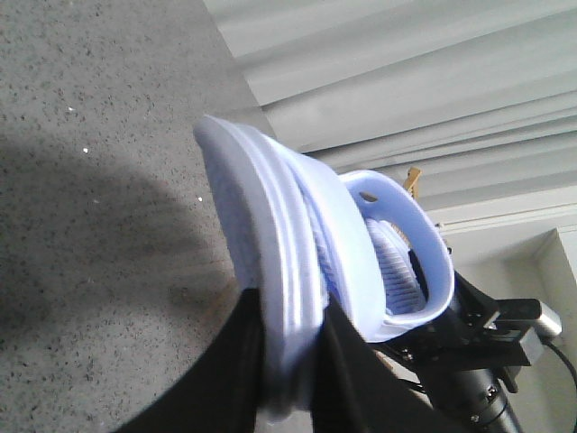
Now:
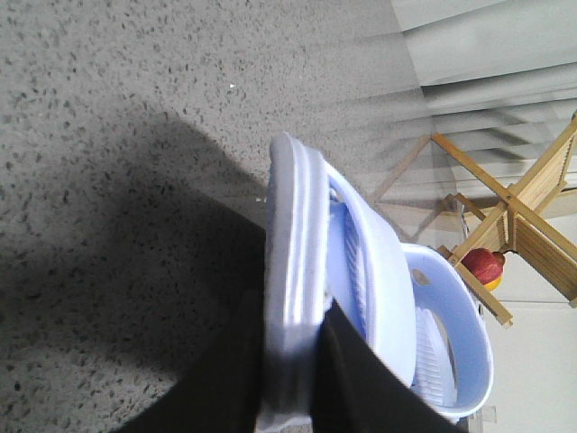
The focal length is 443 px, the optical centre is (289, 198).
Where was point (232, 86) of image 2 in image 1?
[70, 109]
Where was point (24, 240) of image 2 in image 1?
out of view
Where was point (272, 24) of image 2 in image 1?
[114, 73]
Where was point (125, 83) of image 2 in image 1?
out of view
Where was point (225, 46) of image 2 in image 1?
[65, 80]
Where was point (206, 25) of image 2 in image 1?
[47, 62]
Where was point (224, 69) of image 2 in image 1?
[64, 96]
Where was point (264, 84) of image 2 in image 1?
[105, 115]
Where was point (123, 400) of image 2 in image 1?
out of view
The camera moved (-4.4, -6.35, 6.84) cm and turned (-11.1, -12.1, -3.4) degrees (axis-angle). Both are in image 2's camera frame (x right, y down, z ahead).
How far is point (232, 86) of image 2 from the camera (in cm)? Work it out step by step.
In image 1: (70, 109)
Lens distortion: small
Without the rotation = (70, 109) rotated by (11.1, 12.1, 3.4) degrees = (176, 15)
Disparity in y = 15 - 86 = -71 px
Pixels from centre = 15 - 198 = -183 px
Depth = (focal length * move down - pixels from centre * move ahead) / disparity = (443 * (-6.35) - (-183) * 6.84) / (-71) = (-2813.05 - (-1251.72)) / (-71) = -1561.33 / (-71) = 22.0 cm
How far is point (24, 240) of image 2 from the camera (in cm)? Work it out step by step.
In image 1: out of view, so can't triangulate
Estimated depth: about 12.3 cm
